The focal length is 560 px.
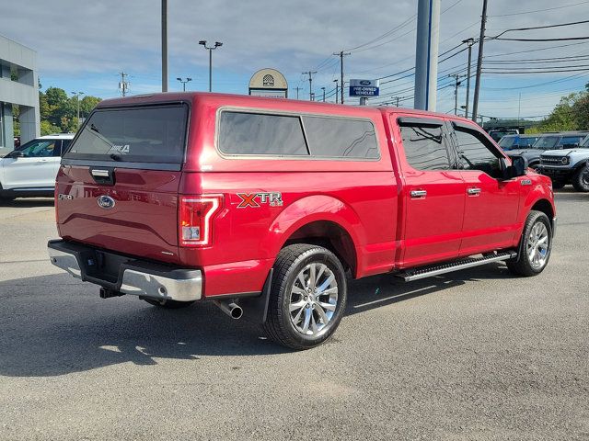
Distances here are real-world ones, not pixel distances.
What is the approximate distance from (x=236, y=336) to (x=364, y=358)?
116 centimetres

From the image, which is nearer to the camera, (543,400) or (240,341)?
(543,400)

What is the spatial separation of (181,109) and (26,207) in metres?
12.0

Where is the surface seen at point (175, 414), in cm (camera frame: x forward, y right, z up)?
(341, -72, -117)

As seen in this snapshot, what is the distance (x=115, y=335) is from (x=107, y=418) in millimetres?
1539

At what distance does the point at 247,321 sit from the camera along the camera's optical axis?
512 centimetres

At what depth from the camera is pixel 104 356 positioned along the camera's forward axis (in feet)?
14.3

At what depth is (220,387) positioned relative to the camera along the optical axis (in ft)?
12.5

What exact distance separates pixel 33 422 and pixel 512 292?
16.5 ft

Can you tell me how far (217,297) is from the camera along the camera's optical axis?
398 cm

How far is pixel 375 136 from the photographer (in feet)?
16.9

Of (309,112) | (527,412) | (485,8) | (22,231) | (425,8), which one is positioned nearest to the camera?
(527,412)

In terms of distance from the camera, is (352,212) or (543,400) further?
(352,212)

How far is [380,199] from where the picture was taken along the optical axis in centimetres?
496

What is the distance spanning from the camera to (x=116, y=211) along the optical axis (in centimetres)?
427

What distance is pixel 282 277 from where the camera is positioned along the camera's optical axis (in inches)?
166

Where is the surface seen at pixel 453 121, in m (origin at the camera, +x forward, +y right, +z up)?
(6.05, 1.70, 1.06)

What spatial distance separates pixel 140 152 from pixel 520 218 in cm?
458

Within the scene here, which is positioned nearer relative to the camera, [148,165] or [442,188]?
[148,165]

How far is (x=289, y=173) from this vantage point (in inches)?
171

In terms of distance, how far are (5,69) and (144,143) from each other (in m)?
44.5

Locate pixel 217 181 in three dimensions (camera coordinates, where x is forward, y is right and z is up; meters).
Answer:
(3.86, -0.53, 0.27)

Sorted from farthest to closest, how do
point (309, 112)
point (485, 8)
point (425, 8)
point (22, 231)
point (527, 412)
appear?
1. point (485, 8)
2. point (425, 8)
3. point (22, 231)
4. point (309, 112)
5. point (527, 412)
